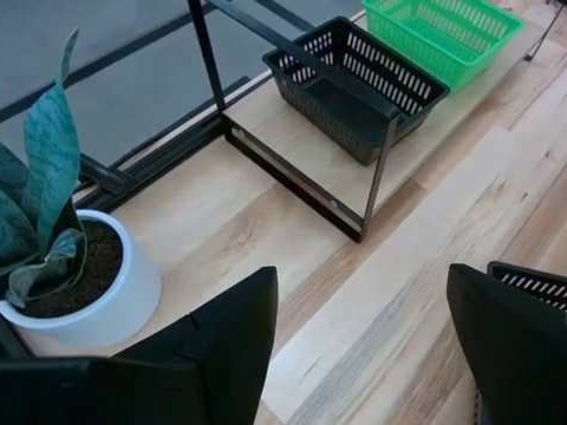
If you faced the camera, which of your ears, left or right, would be nearer to the potted plant? Right.
If the gripper slid straight sideways into the potted plant, which side of the potted plant, as the camera sees it, would not take the hit, left or right? Left.
